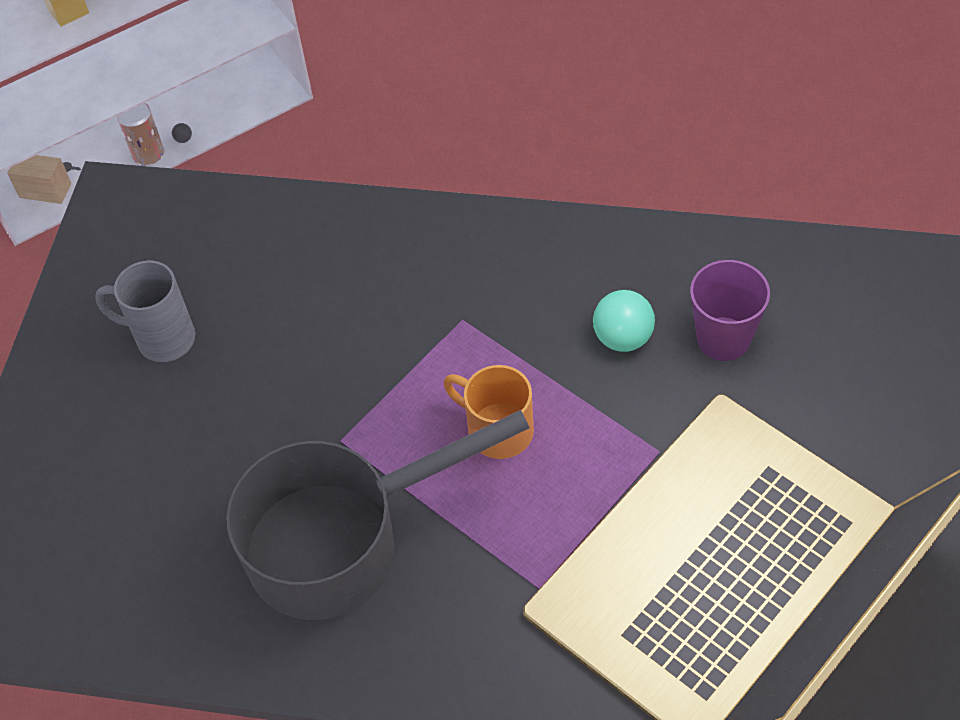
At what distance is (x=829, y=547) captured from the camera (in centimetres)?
159.9

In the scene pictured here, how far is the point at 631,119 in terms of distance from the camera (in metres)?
2.95

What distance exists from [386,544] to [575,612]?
0.698 feet

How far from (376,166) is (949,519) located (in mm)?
1744

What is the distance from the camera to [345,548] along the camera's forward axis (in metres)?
1.64

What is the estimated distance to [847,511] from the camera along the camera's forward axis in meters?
1.62

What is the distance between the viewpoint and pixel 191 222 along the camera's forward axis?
1916mm

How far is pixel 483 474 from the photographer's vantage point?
168.4 centimetres

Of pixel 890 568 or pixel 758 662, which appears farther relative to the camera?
pixel 758 662

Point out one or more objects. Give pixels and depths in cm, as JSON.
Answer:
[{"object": "laptop", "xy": [734, 573], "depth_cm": 158.9}, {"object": "pot", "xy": [329, 520], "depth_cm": 166.2}]

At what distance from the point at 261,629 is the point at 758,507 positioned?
555 millimetres

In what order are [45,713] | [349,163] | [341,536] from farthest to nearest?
[349,163], [45,713], [341,536]

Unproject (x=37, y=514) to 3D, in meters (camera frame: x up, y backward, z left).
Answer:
(-0.175, -1.693, 0.503)

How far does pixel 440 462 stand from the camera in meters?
1.58

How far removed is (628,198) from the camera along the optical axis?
283.9 centimetres

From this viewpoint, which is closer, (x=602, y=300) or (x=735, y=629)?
(x=735, y=629)

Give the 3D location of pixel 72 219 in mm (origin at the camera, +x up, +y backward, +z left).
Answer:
(182, -1931, 528)

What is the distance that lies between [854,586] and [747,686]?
0.15 m
